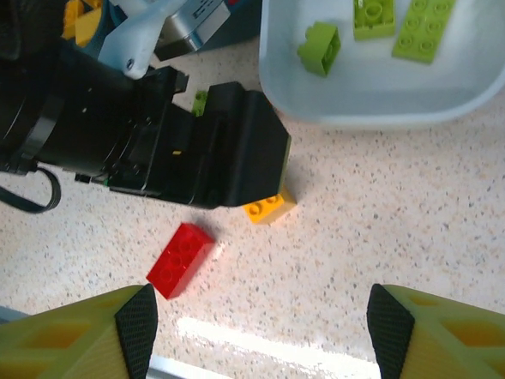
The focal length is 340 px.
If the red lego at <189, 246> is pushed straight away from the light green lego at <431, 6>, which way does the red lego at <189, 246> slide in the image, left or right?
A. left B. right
A
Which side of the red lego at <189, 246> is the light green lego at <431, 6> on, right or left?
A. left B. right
B
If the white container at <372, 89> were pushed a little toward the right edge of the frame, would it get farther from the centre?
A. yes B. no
A
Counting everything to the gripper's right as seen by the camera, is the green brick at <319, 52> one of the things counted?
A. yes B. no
A
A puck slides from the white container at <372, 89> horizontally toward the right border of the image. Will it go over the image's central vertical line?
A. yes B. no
B
